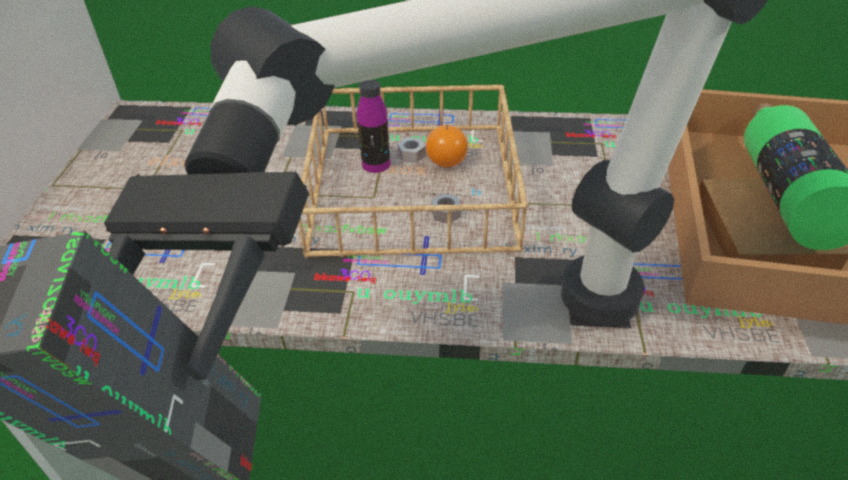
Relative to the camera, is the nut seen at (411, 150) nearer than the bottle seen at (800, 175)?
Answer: No.
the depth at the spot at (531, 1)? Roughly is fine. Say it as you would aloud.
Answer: Twenty-one inches.
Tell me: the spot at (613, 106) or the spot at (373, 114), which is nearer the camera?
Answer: The spot at (373, 114).
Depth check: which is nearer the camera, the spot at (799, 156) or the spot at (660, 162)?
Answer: The spot at (660, 162).
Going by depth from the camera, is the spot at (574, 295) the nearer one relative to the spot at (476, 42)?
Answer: No.
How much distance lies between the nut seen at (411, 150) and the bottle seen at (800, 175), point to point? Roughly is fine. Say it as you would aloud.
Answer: Twenty-one inches.
